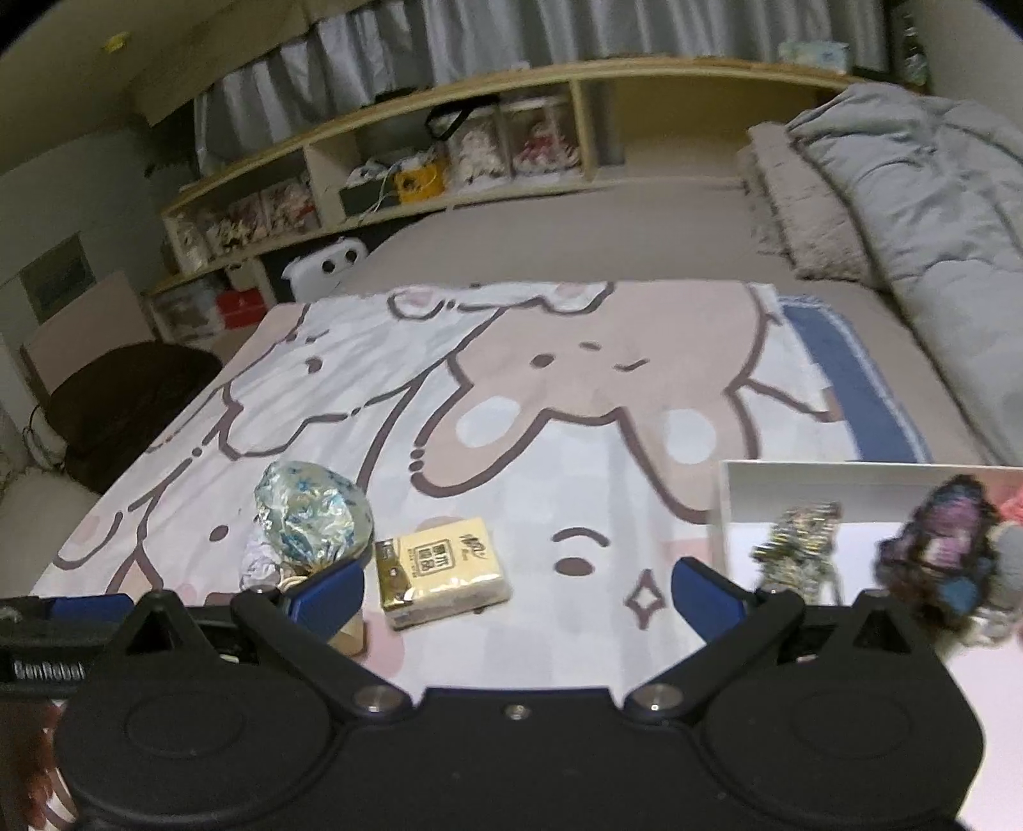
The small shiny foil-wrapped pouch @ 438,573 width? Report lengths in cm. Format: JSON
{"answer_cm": 7.0}
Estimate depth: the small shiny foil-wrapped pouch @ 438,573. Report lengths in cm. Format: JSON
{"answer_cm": 26.2}
